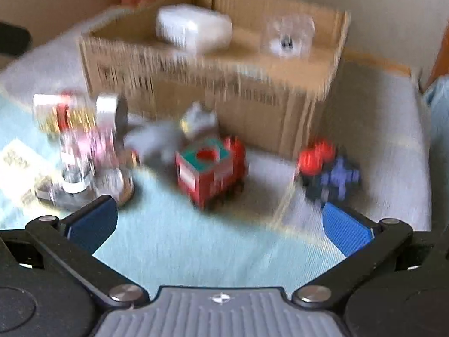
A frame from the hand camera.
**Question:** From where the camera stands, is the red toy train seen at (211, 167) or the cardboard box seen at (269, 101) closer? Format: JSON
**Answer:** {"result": "red toy train"}

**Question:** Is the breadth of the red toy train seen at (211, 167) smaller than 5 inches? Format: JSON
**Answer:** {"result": true}

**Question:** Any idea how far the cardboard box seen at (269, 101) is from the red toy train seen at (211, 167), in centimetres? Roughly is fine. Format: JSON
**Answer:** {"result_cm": 7}

